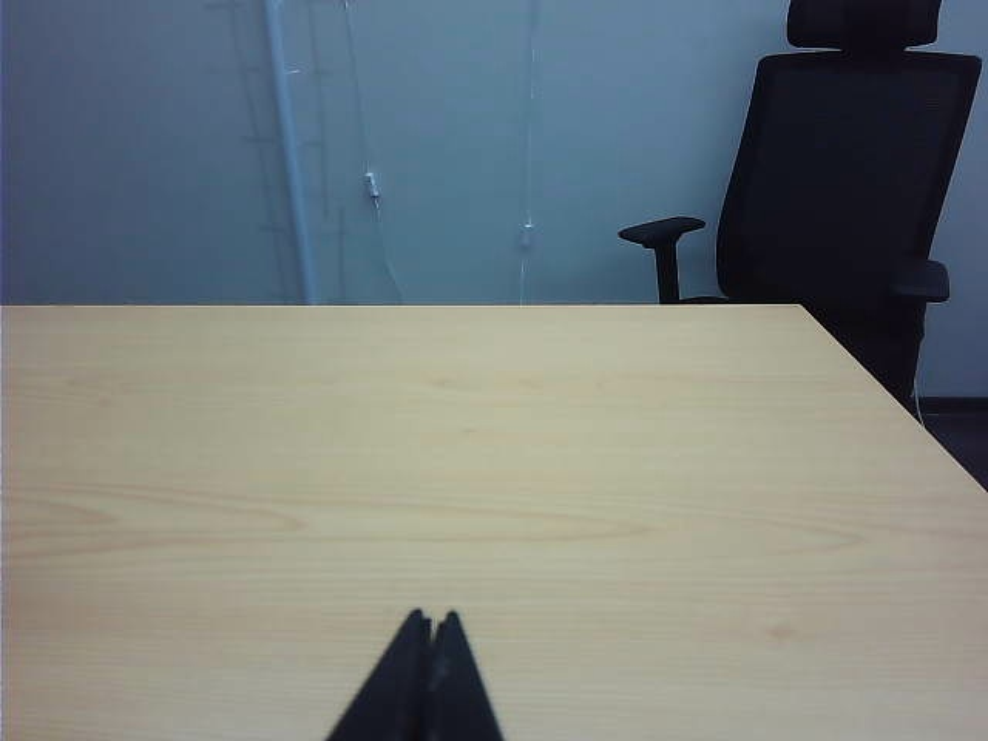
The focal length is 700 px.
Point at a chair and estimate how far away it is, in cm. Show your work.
Location: (842, 172)
Edges: (733, 176), (941, 204)
Apparent size = √((941 - 733)² + (204 - 176)²) = 210 px
Physical size ≈ 43.4 cm
Distance = focal length × physical size / apparent size = 700 × 43.4 / 210 = 144.7 cm
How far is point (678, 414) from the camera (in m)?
0.508
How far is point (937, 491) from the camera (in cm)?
41.5
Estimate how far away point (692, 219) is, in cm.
160.5
